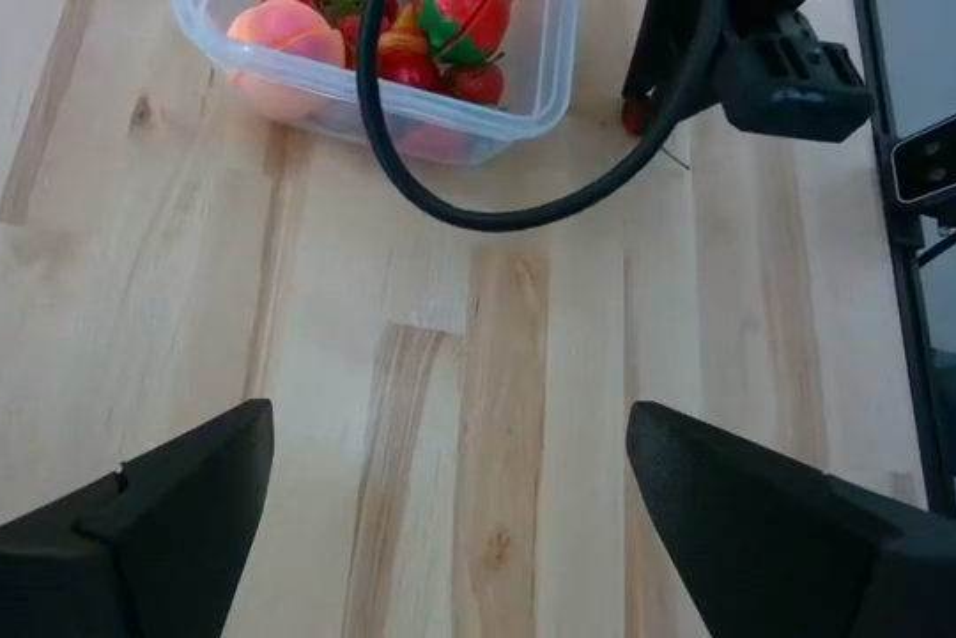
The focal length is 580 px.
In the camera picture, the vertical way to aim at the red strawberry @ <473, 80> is up.
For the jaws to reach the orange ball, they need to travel 2.2 inches left, 3.5 inches up and 7.1 inches forward.
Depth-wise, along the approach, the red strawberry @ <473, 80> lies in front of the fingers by 8.5 inches.
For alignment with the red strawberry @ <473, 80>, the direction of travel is right.
